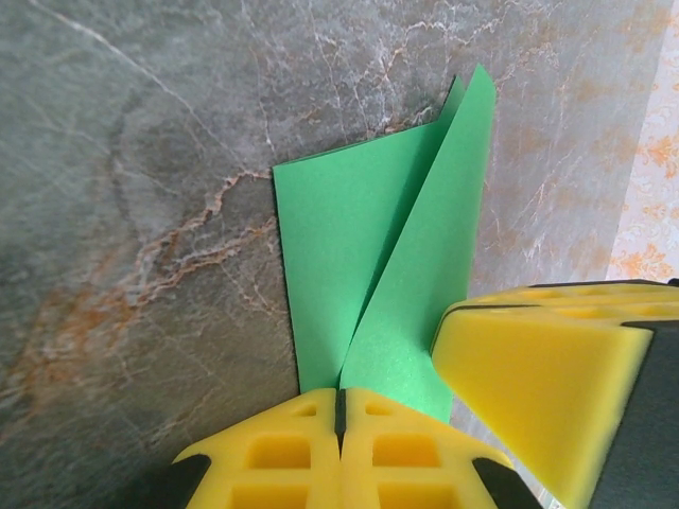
Operator: Does the end effector have to travel left to line up with the green paper at pixel [425, 276]?
Robot: No.
Operator: In the gripper's frame of reference, is the green paper at pixel [425, 276] up or down from the jaws' axis, and how much?
Robot: Just 20 mm up.
Operator: Along the gripper's pointing direction, would the green paper at pixel [425, 276] lie beyond a 40 mm advance?
Robot: No.
